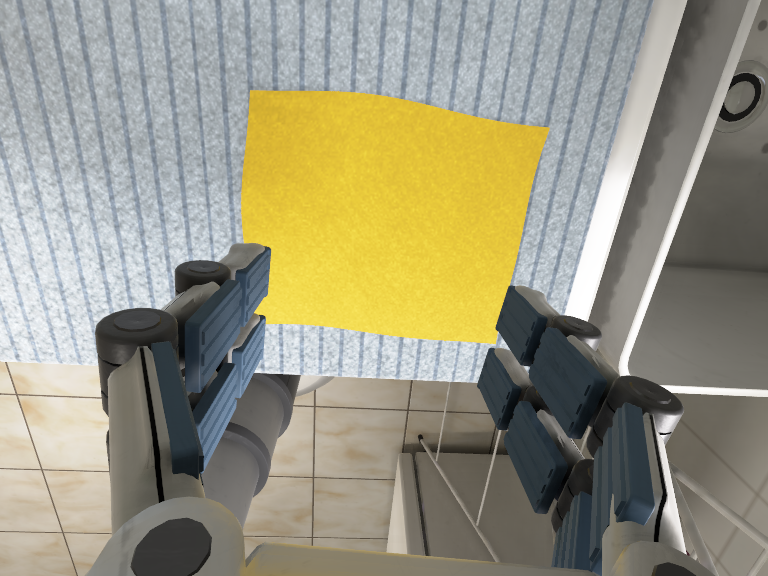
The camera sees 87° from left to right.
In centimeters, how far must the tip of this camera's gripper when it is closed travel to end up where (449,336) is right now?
19.1

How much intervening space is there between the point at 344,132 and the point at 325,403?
1270 millimetres

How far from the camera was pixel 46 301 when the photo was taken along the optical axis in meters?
0.306

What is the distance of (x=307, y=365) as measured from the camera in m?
0.337

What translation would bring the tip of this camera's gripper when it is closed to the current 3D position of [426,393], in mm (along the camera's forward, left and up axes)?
(1267, -149, -352)

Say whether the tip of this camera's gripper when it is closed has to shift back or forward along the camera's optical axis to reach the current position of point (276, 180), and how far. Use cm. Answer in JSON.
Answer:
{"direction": "forward", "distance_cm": 12.8}

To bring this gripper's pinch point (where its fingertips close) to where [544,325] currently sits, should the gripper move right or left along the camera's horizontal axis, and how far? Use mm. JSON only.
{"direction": "right", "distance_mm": 53}

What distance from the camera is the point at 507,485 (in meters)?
1.363

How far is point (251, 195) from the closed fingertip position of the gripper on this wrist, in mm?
180

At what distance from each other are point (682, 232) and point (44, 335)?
81.3cm

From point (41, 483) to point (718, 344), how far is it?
2.080 m

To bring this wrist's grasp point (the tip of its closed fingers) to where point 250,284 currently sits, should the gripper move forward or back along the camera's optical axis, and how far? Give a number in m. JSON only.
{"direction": "back", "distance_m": 0.024}

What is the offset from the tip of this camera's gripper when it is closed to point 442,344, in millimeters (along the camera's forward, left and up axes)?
(186, -49, -29)

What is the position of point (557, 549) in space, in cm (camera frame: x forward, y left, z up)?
(10.1, -4.4, -6.6)

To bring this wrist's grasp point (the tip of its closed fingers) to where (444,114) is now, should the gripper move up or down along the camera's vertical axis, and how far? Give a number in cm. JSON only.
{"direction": "up", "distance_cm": 13.2}

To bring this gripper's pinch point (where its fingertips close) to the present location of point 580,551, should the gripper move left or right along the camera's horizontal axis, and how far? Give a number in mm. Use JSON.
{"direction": "right", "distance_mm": 42}

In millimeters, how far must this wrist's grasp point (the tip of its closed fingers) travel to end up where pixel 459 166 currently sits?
173

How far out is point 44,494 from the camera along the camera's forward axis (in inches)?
60.41

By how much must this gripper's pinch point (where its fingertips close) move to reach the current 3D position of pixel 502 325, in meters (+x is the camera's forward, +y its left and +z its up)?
(0.007, -0.046, 0.004)

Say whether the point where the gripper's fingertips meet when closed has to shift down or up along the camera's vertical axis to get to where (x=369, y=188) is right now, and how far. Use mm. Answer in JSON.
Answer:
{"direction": "up", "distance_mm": 88}
